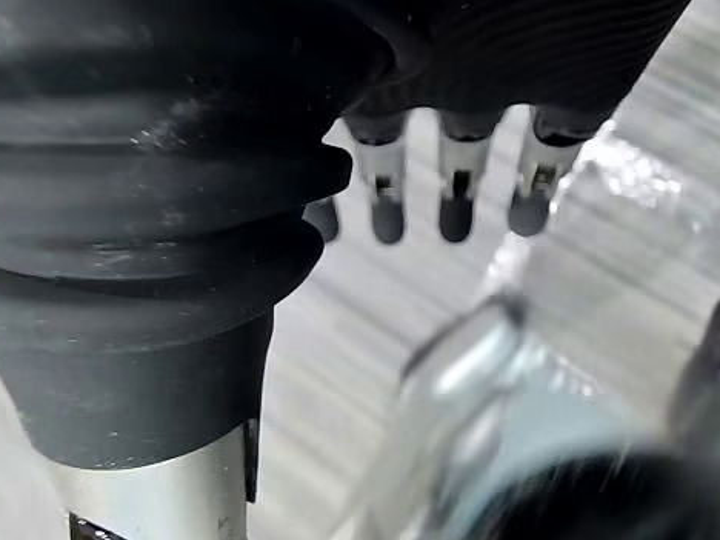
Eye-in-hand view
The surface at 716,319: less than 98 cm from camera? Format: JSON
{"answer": true}
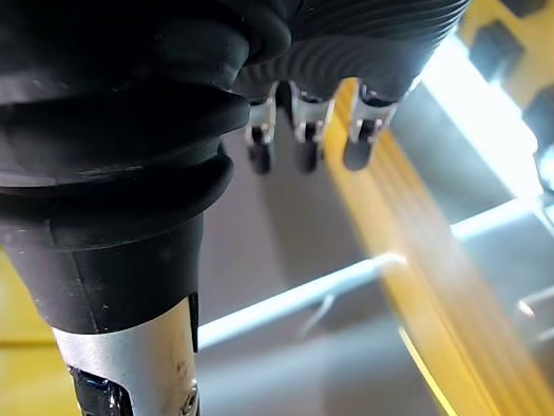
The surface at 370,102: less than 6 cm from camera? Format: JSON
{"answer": false}
